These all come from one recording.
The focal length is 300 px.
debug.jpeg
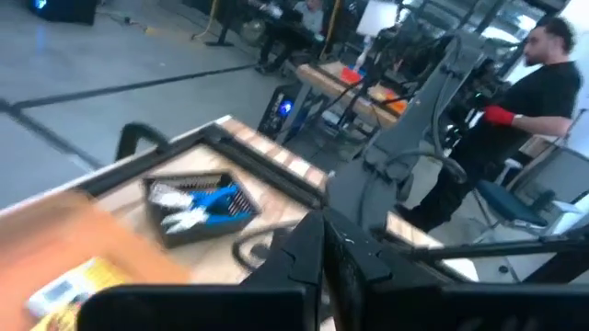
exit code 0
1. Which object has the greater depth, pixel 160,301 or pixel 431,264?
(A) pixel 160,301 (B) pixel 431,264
(B)
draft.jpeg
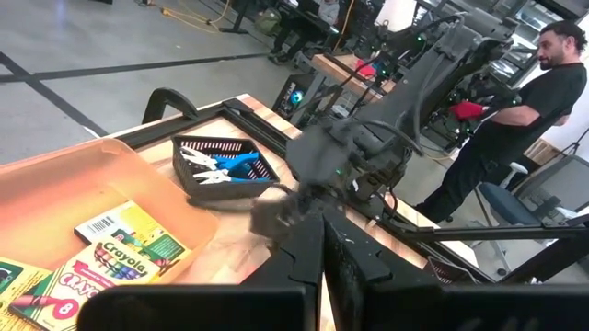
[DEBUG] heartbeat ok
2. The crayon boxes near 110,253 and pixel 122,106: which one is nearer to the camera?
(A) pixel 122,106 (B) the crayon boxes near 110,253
(B)
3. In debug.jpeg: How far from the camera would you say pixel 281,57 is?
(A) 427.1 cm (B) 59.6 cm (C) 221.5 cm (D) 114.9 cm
(A)
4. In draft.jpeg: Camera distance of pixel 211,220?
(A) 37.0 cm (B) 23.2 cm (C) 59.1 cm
(A)
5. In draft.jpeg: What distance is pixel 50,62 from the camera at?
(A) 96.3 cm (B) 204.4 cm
(B)
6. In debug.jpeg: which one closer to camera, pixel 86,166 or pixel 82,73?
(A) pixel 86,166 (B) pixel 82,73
(A)
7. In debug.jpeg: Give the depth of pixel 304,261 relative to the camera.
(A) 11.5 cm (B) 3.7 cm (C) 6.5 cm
(C)
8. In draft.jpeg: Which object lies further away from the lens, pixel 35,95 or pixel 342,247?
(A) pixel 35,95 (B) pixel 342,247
(A)
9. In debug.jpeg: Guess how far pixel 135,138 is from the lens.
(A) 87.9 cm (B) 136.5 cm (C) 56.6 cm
(C)
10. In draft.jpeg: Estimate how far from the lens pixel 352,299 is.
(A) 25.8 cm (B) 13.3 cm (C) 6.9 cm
(C)
